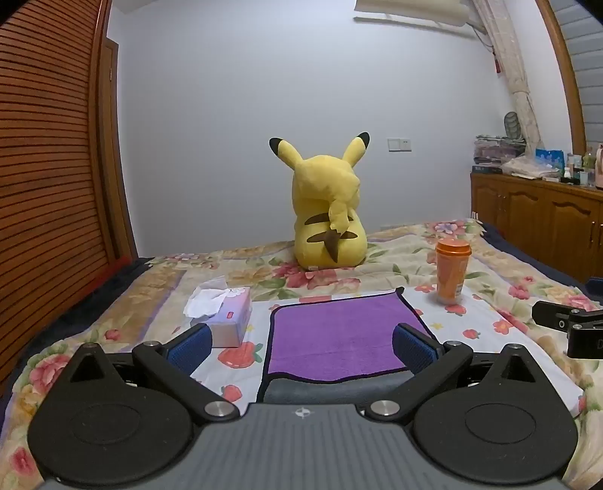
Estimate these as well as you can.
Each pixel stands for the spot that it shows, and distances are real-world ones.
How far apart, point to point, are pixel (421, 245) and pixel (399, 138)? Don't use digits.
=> one hundred eight centimetres
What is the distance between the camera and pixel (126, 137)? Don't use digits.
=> one hundred fifty-seven centimetres
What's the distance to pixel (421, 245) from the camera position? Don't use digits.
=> ninety-eight centimetres
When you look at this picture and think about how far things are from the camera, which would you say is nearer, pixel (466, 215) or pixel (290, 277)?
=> pixel (290, 277)
